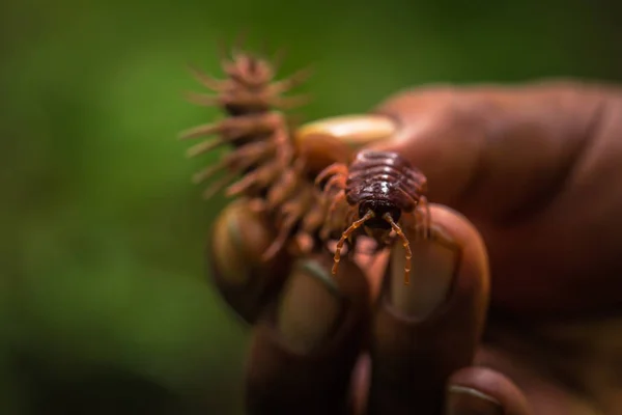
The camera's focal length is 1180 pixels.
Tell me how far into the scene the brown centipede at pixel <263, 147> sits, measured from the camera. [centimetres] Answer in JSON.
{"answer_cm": 20.2}
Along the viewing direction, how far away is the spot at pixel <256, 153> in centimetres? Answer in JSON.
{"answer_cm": 20.1}
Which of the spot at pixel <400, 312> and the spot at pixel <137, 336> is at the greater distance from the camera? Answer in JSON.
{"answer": "spot at pixel <137, 336>"}
